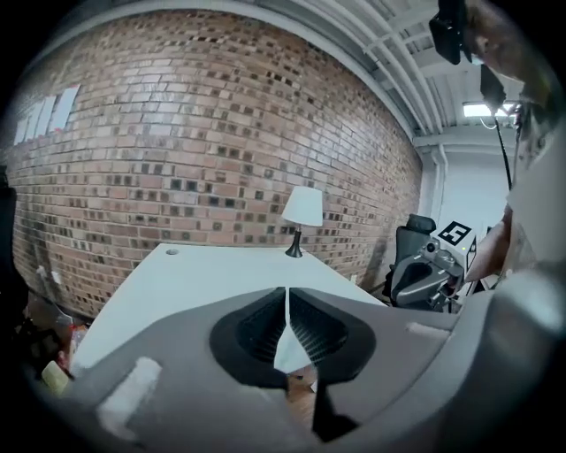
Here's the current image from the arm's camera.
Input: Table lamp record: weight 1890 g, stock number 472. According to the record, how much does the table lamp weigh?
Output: The table lamp weighs 1890 g.
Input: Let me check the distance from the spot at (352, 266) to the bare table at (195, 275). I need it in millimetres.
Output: about 1266 millimetres
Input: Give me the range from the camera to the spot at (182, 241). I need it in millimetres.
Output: about 542 millimetres
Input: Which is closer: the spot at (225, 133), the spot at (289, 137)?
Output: the spot at (225, 133)
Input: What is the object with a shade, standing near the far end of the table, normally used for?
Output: It is normally used to give light.
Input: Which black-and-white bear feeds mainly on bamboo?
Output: The giant panda
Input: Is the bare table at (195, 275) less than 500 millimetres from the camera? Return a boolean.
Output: true
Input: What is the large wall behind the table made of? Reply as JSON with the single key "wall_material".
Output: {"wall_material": "brick"}
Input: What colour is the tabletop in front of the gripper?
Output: White
